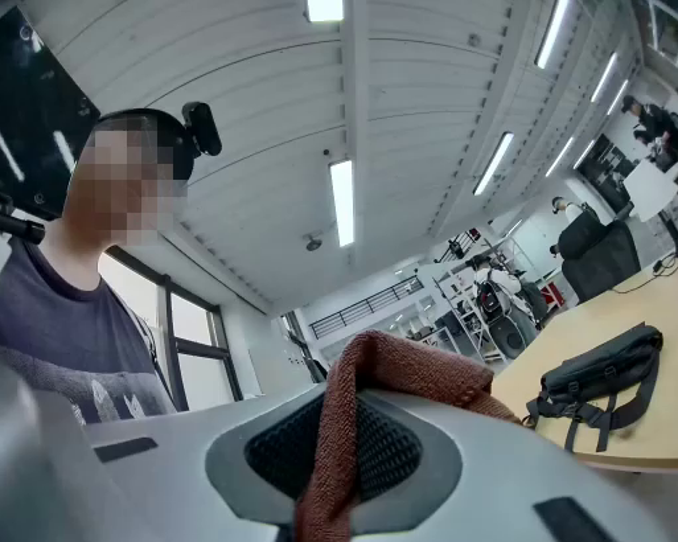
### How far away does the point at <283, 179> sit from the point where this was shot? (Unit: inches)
Approximately 75.5 inches

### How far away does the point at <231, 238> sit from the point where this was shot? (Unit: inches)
Approximately 86.7 inches

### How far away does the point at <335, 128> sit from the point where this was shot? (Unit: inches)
Approximately 66.6 inches

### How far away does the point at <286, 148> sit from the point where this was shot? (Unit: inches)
Approximately 65.9 inches

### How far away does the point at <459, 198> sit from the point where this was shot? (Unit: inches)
Approximately 125.9 inches

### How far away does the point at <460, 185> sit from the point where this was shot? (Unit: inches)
Approximately 115.5 inches

